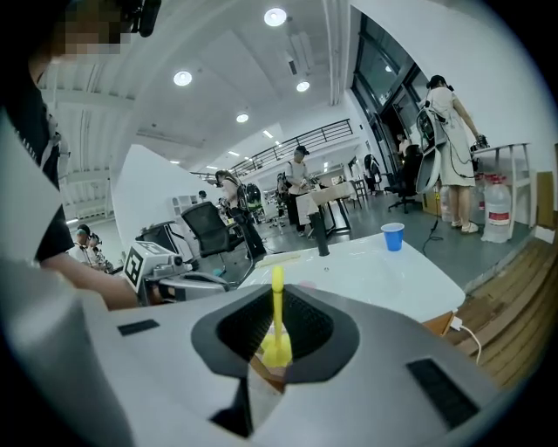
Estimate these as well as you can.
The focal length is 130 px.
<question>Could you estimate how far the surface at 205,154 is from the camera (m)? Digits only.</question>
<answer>6.73</answer>
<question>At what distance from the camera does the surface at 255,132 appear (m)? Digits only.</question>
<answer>5.90</answer>
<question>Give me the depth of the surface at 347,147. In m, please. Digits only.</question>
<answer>5.09</answer>
